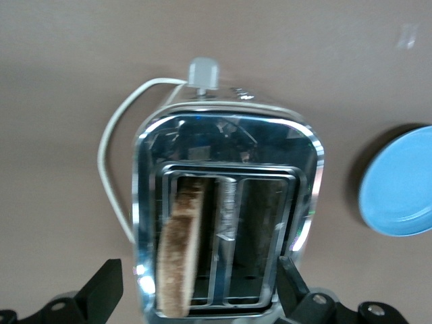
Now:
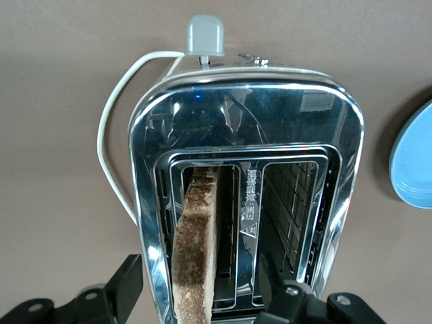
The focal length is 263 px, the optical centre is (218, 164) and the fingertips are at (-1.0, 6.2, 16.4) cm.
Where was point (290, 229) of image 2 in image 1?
[262, 238]
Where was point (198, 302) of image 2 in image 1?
[179, 286]
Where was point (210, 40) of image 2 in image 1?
[207, 77]
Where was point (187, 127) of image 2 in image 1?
[183, 144]
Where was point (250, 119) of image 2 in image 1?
[233, 141]
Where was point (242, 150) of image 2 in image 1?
[225, 166]
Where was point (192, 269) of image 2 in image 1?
[176, 257]
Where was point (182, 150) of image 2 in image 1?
[177, 162]
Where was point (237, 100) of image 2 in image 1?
[224, 126]
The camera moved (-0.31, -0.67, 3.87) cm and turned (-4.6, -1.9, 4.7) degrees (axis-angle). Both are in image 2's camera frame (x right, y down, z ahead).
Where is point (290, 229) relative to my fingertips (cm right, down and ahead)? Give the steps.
Same point in image 1: (262, 238)
Lens distortion: small
With the camera's turn undone = (262, 238) rotated by (4.6, 1.9, -4.7) degrees = (275, 212)
Disparity in y = 212 − 229 = -17 px
Pixels from centre = 212 − 164 = 48 px
Depth = (focal length × move down − pixels from centre × move ahead) ÷ disparity = (263 × (-0.67) − 48 × 3.87) ÷ (-17) = (-176.21 − 185.76) ÷ (-17) = -361.97 ÷ (-17) = 21.3 cm
Right of the camera = (x − centre x) × depth ÷ focal length = (290 − 218) × 21.3 ÷ 263 = 5.8 cm
Down from the camera = (y − centre y) × depth ÷ focal length = (229 − 164) × 21.3 ÷ 263 = 5.3 cm
From the fingertips = (right, down, depth) − fingertips = (5.8, 5.3, 21.3) − (-1.0, 6.2, 16.4) = (6.8, -0.9, 4.9) cm
Is that point where the fingertips would close? no
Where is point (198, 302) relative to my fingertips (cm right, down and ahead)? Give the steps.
Same point in image 1: (179, 286)
Lens distortion: small
With the camera's turn undone = (179, 286) rotated by (4.6, 1.9, -4.7) degrees = (198, 263)
Disparity in y = 263 − 302 = -39 px
Pixels from centre = 263 − 164 = 99 px
Depth = (focal length × move down − pixels from centre × move ahead) ÷ disparity = (263 × (-0.67) − 99 × 3.87) ÷ (-39) = (-176.21 − 383.13) ÷ (-39) = -559.34 ÷ (-39) = 14.3 cm
Right of the camera = (x − centre x) × depth ÷ focal length = (198 − 218) × 14.3 ÷ 263 = -1.1 cm
Down from the camera = (y − centre y) × depth ÷ focal length = (302 − 164) × 14.3 ÷ 263 = 7.5 cm
From the fingertips = (right, down, depth) − fingertips = (-1.1, 7.5, 14.3) − (-1.0, 6.2, 16.4) = (-0.1, 1.3, -2.1) cm
Is that point where the fingertips would close? maybe
